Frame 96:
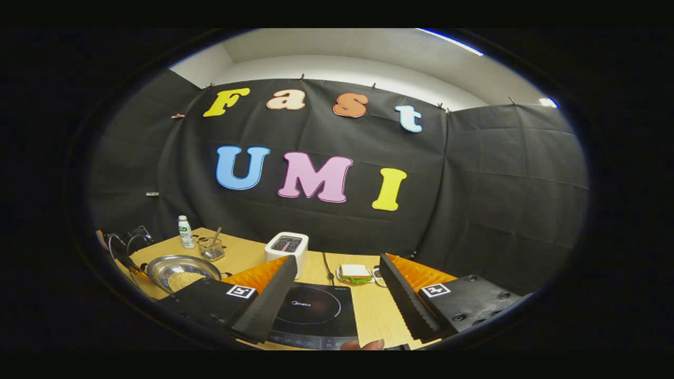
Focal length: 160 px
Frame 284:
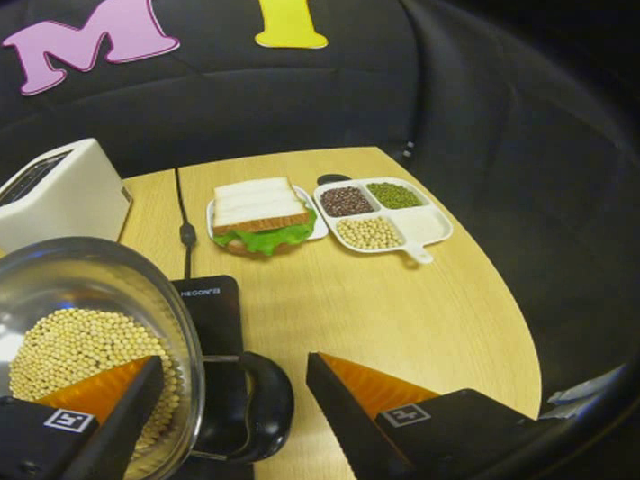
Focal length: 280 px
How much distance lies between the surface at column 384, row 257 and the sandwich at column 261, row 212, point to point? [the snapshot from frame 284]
It's about 14.5 centimeters.
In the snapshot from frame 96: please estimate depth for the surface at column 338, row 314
About 30.2 centimeters from the camera.
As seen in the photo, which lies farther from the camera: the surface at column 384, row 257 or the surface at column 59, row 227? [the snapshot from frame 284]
the surface at column 384, row 257
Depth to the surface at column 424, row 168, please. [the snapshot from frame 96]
I'd estimate 83.9 centimeters.
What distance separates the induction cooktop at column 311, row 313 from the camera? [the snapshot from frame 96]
Roughly 29.5 centimeters.
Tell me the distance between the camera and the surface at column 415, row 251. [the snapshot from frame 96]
The depth is 94.1 centimeters.
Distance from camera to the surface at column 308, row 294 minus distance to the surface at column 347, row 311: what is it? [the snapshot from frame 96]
About 6.0 centimeters further away.
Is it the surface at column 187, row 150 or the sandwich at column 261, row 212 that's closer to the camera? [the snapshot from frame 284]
The nearer one is the sandwich at column 261, row 212.
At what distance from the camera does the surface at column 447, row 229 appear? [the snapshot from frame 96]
Close to 79.1 centimeters.
